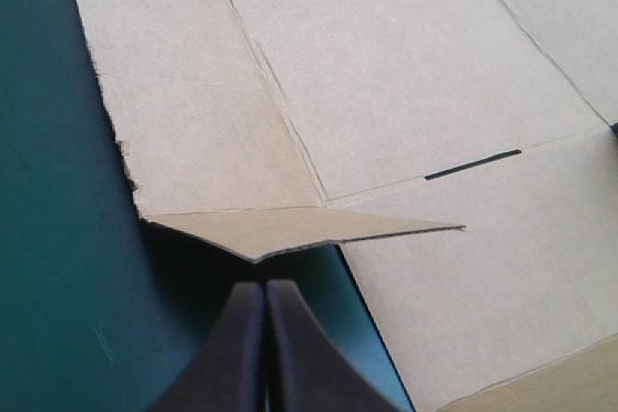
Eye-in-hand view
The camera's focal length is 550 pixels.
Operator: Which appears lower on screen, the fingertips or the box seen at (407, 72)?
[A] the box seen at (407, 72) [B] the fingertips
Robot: B
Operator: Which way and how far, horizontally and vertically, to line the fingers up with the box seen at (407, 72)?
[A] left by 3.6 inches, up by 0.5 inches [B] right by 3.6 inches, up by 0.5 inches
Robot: B
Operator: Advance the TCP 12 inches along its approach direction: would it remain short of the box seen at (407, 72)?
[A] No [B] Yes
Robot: A
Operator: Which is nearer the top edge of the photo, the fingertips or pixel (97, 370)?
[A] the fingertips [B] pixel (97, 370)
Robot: A
